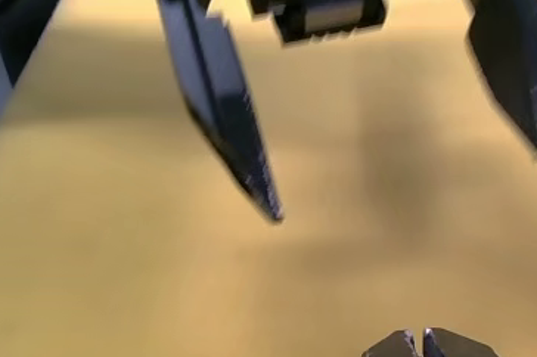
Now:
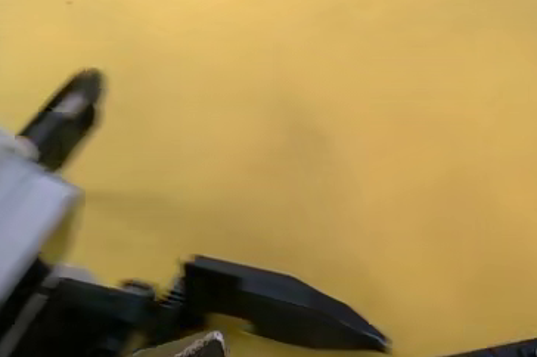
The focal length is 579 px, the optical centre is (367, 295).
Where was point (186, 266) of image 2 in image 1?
moved
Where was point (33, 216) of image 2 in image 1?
out of view
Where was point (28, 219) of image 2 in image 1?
out of view
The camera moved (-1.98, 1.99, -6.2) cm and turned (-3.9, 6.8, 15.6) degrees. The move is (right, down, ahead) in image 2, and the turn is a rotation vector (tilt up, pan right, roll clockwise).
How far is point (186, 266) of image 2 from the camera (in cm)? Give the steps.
Match in image 1: it moved, so can't triangulate
Depth ≈ 20.4 cm
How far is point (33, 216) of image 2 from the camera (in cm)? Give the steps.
Match in image 1: out of view, so can't triangulate
Depth ≈ 12.7 cm
